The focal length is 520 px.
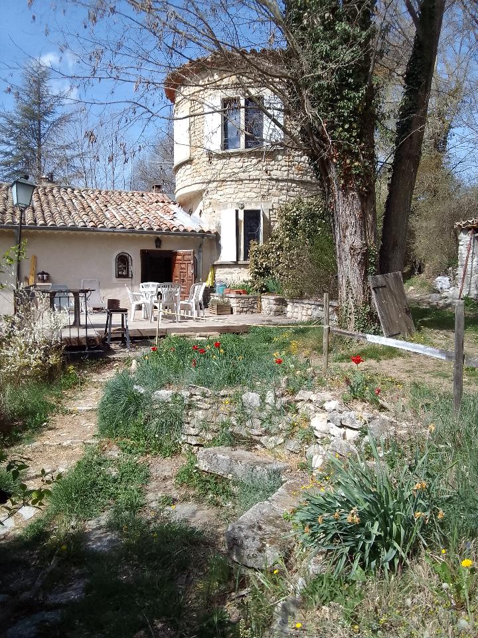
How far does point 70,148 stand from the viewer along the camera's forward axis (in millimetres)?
27312

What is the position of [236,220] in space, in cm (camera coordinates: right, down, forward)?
(-10, -314, 1655)

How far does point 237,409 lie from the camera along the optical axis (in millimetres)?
6000

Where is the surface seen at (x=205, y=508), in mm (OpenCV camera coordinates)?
(-336, 1895, 5172)

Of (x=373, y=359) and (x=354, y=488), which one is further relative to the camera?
(x=373, y=359)

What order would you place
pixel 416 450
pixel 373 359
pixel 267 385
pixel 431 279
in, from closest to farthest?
pixel 416 450, pixel 267 385, pixel 373 359, pixel 431 279

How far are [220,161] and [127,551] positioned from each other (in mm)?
14348

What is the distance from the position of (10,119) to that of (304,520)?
97.3ft

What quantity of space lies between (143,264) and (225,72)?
10.6m

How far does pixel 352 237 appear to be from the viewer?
367 inches

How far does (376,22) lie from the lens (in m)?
9.41

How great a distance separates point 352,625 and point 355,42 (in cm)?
932

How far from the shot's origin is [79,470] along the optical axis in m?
5.72

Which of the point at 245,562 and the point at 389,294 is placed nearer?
the point at 245,562

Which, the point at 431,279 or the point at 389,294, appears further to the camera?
the point at 431,279

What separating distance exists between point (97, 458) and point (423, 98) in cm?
901

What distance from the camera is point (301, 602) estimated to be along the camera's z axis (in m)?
3.00

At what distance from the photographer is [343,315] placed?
939cm

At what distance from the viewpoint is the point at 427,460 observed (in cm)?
365

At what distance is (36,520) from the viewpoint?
17.0 feet

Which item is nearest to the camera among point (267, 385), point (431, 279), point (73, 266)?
point (267, 385)

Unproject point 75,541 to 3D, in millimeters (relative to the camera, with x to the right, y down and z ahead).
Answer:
(-1464, 1992, 4609)

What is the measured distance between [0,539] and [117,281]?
11744 mm
